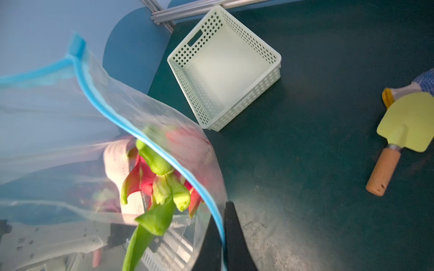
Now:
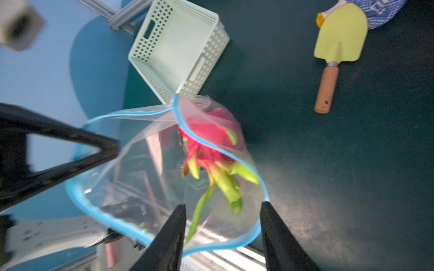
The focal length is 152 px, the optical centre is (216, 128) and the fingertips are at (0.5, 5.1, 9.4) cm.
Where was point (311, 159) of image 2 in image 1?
[350, 236]
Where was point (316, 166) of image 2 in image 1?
[354, 246]
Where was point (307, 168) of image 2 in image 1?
[344, 244]
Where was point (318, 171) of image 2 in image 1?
[355, 252]
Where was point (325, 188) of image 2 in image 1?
out of view
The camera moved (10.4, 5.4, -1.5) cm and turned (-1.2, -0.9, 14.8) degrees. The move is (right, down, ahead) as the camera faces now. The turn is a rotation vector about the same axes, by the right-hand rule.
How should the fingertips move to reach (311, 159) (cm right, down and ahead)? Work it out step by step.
Same point in image 1: (350, 236)
Lens distortion: small
Corrected for the turn = (350, 236) rotated by (1.2, 0.9, -14.8) degrees = (376, 195)
Disparity in x = 376 - 311 = 65 px
Pixels from centre = 376 - 216 = 160 px
Depth = (focal length · move right - pixels from centre · move ahead) / disparity = (152 · 10.4 - 160 · (-1.5)) / 65 = (1580.8 - (-240)) / 65 = 1820.8 / 65 = 28.0 cm
Right of the camera ≈ 17.4 cm
Down from the camera ≈ 5.3 cm
From the fingertips = (right, down, depth) - fingertips = (17.4, 5.3, 28.0) - (0.5, 5.1, 9.4) = (16.9, 0.2, 18.6) cm
Between the fingers? no
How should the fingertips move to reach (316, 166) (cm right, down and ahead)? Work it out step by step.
Same point in image 1: (354, 246)
Lens distortion: small
Corrected for the turn = (354, 246) rotated by (1.2, 0.9, -14.8) degrees = (382, 204)
Disparity in x = 382 - 316 = 66 px
Pixels from centre = 382 - 216 = 166 px
Depth = (focal length · move right - pixels from centre · move ahead) / disparity = (152 · 10.4 - 166 · (-1.5)) / 66 = (1580.8 - (-249)) / 66 = 1829.8 / 66 = 27.7 cm
Right of the camera ≈ 18.1 cm
Down from the camera ≈ 6.5 cm
From the fingertips = (right, down, depth) - fingertips = (18.1, 6.5, 27.7) - (0.5, 5.1, 9.4) = (17.6, 1.4, 18.3) cm
Between the fingers? no
